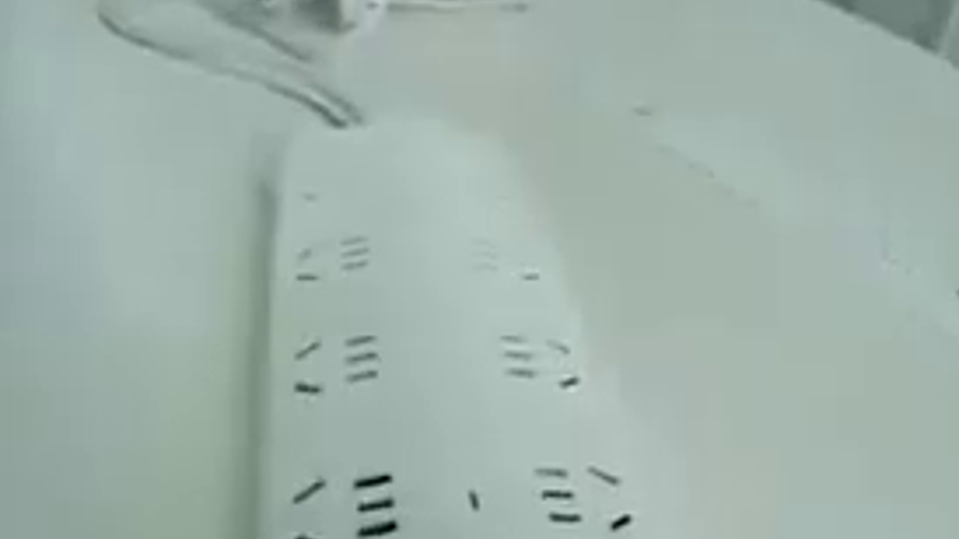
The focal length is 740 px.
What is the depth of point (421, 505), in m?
0.149
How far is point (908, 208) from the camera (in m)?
0.353
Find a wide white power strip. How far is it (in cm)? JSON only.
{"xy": [453, 533], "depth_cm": 14.3}
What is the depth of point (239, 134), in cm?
33.6
